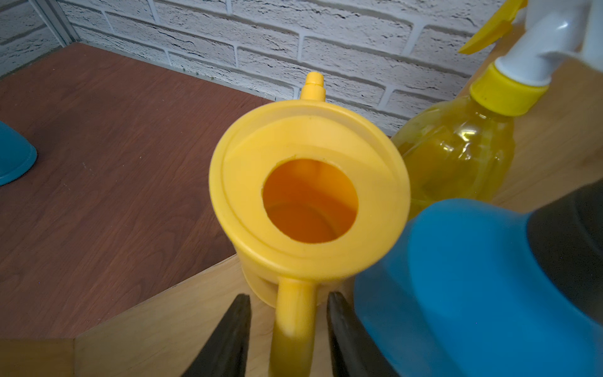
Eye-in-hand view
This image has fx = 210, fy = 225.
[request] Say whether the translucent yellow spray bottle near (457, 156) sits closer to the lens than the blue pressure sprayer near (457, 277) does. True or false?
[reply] false
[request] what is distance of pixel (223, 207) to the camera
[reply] Depth: 8.7 centimetres.
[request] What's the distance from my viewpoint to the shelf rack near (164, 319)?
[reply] Somewhere near 16.8 centimetres.
